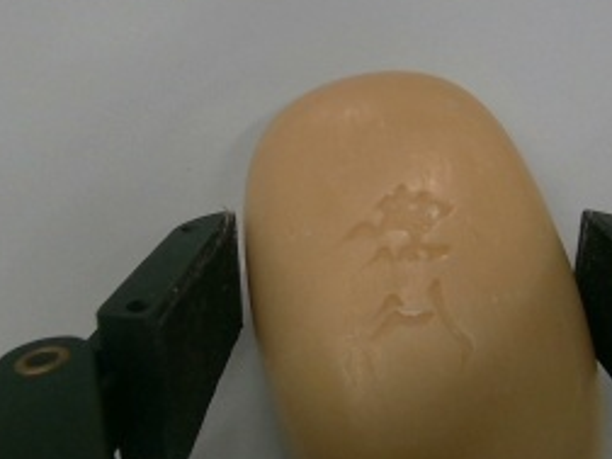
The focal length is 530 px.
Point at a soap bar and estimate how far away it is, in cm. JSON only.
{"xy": [421, 331], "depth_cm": 7.5}
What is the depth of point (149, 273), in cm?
7.4
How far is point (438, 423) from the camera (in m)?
0.072
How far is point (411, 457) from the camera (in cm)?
7.2
